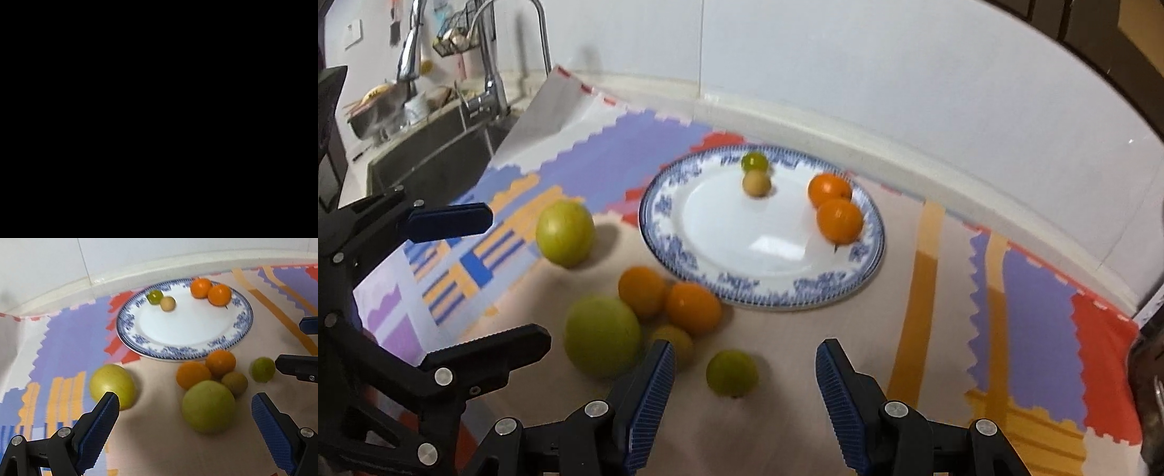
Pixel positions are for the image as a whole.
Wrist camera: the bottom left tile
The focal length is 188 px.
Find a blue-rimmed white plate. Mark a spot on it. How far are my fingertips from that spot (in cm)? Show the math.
Where the fingertips would meet: at (184, 392), depth ≈ 13.1 cm
Blue-rimmed white plate: at (184, 346), depth ≈ 24.5 cm
Forward = object depth - fingertip depth = 24.5 - 13.1 = 11.4 cm
Right of the fingertips ≈ -0.1 cm
Down from the fingertips ≈ -3.1 cm
Distance = √(forward² + right² + down²) = √(11.4² + (-0.1)² + (-3.1)²) = 11.8 cm
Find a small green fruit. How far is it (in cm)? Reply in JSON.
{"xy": [155, 296], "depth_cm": 32.2}
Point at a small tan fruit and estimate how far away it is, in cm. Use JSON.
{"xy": [168, 303], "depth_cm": 30.5}
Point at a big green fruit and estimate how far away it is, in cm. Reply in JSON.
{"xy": [208, 406], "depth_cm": 14.8}
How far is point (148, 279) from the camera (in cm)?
36.7
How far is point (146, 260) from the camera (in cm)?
35.4
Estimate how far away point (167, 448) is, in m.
0.158
